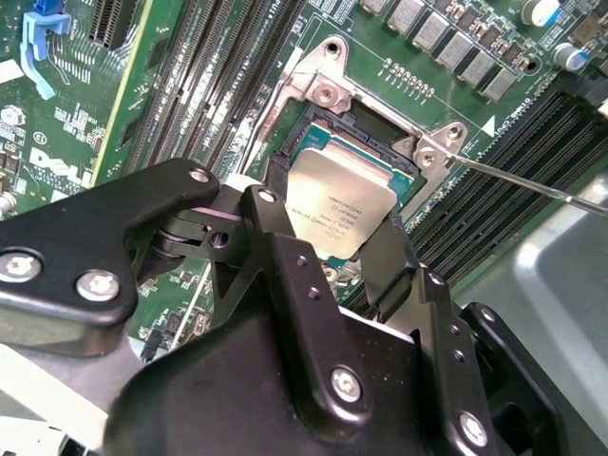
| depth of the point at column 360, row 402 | 6.1 cm |
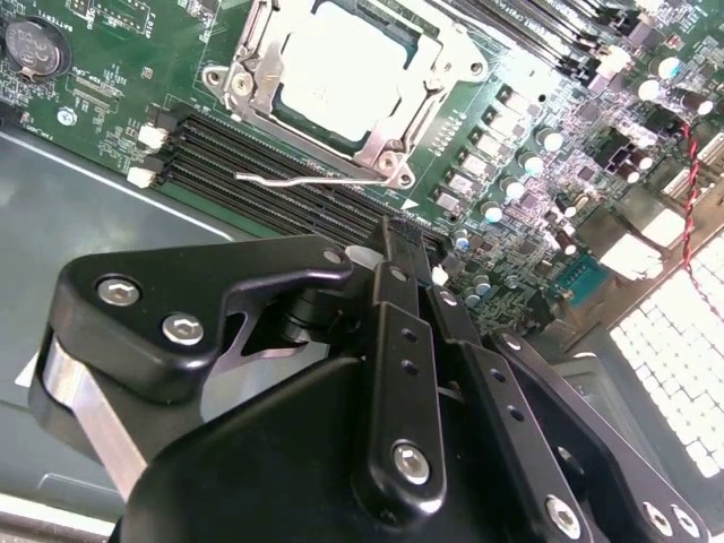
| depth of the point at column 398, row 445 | 6.7 cm |
